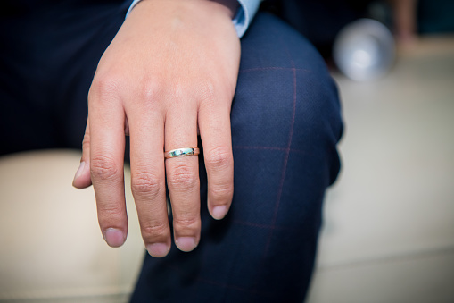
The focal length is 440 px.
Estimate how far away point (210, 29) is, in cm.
29.4
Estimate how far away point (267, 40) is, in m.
0.32
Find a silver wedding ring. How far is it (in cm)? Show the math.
Pixel: (181, 152)
Opposite edges: (164, 155), (199, 150)
Size in pixels = sqrt((199 - 164)**2 + (155 - 150)**2) = 35 px
True size ~ 2.1 cm
Depth = focal length * true size / size in pixels = 440 * 2.1 / 35 = 26.4 cm
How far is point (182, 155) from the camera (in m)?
0.26
